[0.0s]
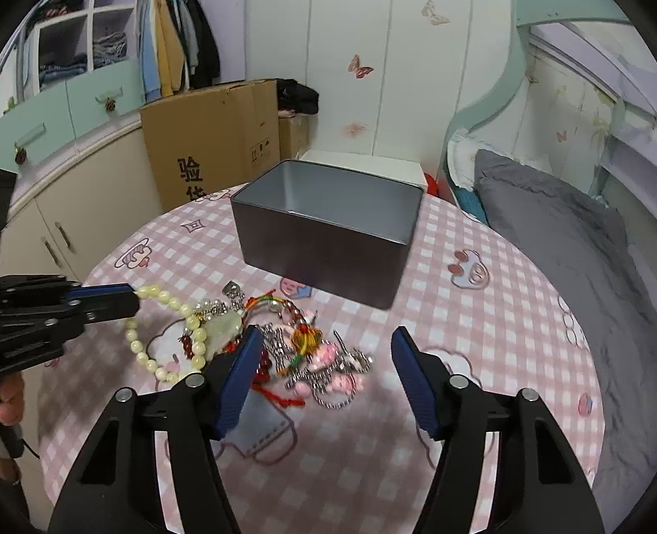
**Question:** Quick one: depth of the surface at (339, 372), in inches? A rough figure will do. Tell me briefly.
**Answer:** Depth: 6 inches.

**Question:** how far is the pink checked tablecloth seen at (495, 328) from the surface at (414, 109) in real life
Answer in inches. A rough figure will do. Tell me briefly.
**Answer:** I get 51 inches.

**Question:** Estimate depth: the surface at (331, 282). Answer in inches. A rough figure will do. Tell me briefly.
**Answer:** That's 8 inches.

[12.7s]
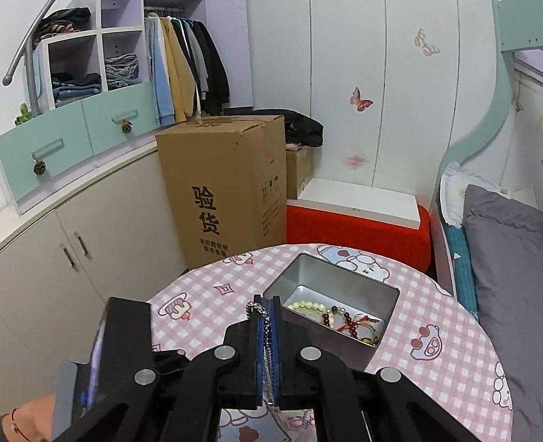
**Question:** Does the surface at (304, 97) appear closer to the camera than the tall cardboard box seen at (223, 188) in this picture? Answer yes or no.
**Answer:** no

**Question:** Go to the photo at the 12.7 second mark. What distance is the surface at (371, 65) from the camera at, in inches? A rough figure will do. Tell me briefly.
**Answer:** Roughly 42 inches from the viewpoint.

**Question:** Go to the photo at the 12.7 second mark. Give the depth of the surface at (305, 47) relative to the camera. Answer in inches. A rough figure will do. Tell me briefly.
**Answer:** The camera is 45 inches from the surface at (305, 47).

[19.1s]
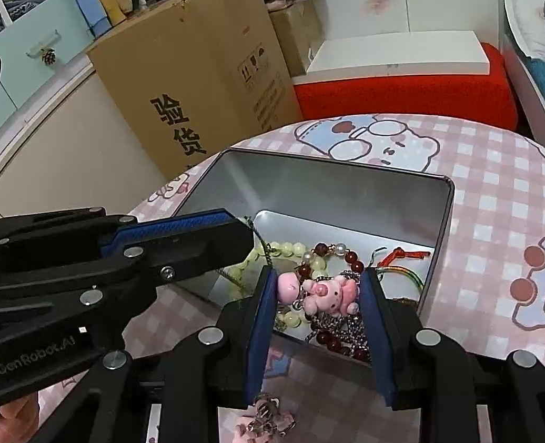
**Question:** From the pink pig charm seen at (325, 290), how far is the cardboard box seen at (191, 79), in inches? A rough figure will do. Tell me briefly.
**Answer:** Best guess: 29 inches.

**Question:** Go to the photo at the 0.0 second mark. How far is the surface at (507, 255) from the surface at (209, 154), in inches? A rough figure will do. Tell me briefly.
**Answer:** Roughly 33 inches.

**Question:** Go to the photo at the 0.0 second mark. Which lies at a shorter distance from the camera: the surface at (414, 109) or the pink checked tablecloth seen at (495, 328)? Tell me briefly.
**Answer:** Pretty sure it's the pink checked tablecloth seen at (495, 328).

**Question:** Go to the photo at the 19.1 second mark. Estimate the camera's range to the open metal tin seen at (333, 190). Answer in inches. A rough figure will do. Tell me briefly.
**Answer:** Somewhere near 7 inches.

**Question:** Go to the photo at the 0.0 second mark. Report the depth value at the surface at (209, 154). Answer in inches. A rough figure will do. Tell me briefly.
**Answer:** Approximately 29 inches.

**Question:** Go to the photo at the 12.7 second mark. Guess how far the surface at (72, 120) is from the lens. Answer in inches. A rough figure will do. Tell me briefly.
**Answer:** Roughly 27 inches.

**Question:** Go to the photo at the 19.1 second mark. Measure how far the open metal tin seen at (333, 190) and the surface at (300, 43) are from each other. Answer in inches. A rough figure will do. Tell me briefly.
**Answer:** roughly 39 inches

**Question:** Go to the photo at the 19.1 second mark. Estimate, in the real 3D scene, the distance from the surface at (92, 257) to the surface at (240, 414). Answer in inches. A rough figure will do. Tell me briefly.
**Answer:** I'd say 5 inches.

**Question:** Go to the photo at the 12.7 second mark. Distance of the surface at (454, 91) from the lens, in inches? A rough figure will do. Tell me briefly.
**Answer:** That's 37 inches.

